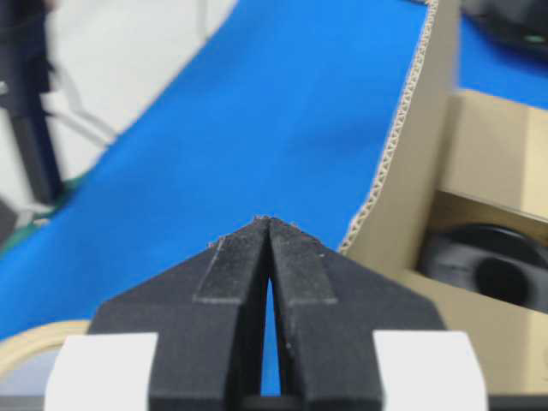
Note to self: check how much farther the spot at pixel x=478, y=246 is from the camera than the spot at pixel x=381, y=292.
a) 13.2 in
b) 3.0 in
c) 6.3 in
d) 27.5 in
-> c
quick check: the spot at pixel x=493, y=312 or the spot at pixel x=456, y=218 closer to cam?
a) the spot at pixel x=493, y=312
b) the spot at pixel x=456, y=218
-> a
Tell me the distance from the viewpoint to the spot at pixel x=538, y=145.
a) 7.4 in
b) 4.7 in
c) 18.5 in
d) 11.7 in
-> d
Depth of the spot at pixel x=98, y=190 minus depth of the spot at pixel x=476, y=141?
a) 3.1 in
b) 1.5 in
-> a
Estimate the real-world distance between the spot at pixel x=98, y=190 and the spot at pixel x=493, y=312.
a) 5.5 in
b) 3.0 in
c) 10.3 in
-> c
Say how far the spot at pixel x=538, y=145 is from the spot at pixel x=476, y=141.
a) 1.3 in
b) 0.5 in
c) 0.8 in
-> a
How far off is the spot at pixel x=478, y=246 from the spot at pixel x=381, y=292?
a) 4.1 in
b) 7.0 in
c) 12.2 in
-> b
